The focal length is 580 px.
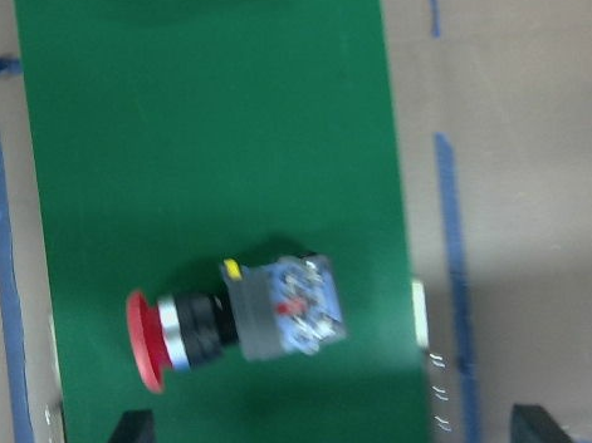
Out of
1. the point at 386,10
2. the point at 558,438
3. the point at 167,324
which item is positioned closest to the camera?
the point at 558,438

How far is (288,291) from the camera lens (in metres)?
0.23

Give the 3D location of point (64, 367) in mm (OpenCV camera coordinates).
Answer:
(-95, 60, 238)

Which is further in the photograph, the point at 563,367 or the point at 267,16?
the point at 563,367

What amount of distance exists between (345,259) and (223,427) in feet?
0.28

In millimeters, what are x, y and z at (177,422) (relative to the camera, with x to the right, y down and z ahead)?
(-49, 83, 240)

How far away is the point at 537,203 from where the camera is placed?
329mm

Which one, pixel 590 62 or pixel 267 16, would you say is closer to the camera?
pixel 267 16

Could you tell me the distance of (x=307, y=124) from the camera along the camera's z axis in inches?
9.58

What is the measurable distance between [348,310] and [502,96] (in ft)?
0.54

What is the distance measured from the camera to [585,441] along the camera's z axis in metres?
0.33

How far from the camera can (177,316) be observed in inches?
8.87

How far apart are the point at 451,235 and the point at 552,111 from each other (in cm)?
9.0

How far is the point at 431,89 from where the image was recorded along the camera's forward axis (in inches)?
12.73

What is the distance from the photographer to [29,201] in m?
0.31

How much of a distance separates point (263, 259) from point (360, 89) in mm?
82

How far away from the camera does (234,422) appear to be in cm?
24.1

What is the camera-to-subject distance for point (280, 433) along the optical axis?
0.24 metres

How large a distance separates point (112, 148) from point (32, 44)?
54 millimetres

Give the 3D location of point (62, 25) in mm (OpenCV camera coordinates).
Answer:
(-97, -82, 240)

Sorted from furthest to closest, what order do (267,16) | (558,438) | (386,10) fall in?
(386,10) → (267,16) → (558,438)

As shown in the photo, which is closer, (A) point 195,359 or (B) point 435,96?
(A) point 195,359

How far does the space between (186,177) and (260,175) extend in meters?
0.03
